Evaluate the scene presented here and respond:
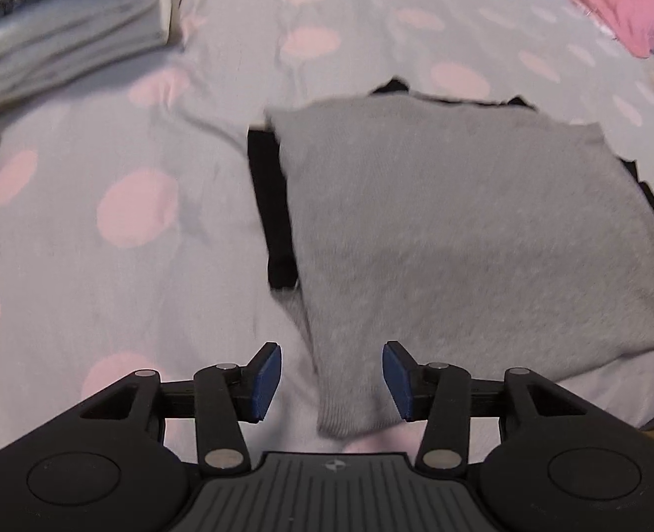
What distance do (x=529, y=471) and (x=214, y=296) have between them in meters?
0.205

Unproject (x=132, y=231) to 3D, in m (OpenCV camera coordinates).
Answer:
(-0.140, -0.024, 0.241)

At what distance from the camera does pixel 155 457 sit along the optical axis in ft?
0.188

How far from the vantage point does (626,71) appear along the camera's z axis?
457 millimetres

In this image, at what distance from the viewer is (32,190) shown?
0.822 ft

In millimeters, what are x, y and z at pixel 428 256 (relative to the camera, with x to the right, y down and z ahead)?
(69, -6, 243)

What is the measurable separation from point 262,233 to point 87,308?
13.5cm

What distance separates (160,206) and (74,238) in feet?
0.252

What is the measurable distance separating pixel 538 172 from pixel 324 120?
20.2cm

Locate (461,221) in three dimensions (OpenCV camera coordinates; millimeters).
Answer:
(100, -33, 260)

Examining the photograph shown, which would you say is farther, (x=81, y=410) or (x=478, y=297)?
(x=478, y=297)

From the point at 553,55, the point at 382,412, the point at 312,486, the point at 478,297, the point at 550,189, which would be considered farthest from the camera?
the point at 553,55

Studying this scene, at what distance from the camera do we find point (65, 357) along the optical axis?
0.200 metres

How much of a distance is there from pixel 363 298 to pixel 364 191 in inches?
3.21

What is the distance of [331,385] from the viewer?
202mm

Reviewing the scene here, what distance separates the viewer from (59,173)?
25.9cm

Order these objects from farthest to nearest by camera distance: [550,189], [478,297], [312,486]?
[550,189] > [478,297] > [312,486]

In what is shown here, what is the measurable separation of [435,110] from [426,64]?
9.0cm

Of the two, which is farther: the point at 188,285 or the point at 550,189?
the point at 550,189

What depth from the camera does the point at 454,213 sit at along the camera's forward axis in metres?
0.262

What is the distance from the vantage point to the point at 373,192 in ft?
0.865

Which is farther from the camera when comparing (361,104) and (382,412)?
(361,104)

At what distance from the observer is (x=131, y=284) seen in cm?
22.5
